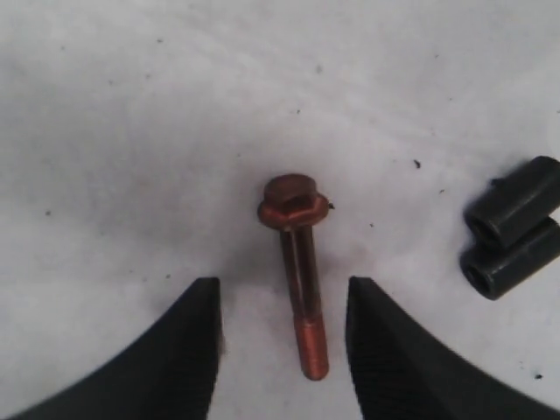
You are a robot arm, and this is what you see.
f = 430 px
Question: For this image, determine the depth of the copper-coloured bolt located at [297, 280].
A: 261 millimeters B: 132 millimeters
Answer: B

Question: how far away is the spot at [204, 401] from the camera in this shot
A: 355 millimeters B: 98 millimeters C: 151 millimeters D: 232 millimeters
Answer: B

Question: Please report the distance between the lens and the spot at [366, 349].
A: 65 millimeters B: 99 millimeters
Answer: B

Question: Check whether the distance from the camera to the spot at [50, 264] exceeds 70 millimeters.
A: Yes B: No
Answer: A

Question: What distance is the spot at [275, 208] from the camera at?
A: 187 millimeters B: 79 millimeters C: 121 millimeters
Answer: C

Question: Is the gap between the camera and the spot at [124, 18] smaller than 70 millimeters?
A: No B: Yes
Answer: A

